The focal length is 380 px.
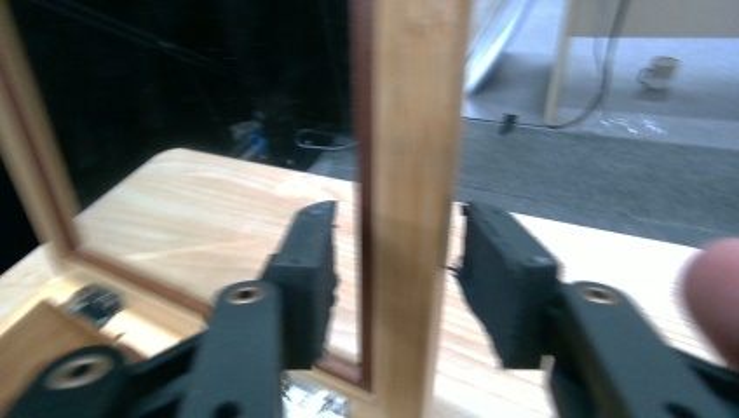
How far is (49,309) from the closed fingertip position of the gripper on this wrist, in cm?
21.8

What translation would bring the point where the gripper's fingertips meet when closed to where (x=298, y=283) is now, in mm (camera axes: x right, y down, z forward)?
(-22, 8, -39)

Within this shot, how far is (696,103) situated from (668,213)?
0.61 metres

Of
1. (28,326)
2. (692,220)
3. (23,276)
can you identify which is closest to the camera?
(28,326)

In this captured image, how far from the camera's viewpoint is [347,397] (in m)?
0.14

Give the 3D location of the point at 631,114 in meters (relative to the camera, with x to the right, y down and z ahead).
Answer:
(0.990, -0.356, 1.415)

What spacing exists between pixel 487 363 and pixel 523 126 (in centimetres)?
144.4

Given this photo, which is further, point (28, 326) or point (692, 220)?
point (692, 220)

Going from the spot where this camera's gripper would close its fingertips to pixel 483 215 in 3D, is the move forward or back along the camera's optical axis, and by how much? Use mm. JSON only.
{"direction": "back", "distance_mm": 21}

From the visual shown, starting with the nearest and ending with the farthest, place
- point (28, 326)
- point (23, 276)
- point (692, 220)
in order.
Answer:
point (28, 326)
point (23, 276)
point (692, 220)

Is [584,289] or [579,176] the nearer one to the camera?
[584,289]

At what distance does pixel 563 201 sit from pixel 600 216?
112 mm

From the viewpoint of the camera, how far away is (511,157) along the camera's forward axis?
1379 millimetres

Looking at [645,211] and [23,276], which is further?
[645,211]

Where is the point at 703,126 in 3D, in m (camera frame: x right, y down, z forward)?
(1.153, -0.284, 1.297)

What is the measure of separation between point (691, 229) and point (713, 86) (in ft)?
2.56

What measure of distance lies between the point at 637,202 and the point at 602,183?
0.12 m

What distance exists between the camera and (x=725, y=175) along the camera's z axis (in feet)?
3.73

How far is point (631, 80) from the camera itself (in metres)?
1.55

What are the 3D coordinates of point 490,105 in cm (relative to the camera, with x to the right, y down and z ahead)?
(52.0, -44.1, 161.4)

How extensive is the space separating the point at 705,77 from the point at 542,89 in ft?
1.92

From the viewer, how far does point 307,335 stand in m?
0.08

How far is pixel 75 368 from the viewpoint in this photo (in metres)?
0.06

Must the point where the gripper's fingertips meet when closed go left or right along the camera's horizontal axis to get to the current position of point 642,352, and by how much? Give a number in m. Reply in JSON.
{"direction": "right", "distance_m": 0.031}

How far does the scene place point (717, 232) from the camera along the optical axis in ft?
3.30

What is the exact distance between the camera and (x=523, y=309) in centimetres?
7.2

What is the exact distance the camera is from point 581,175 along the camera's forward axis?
125.0 cm
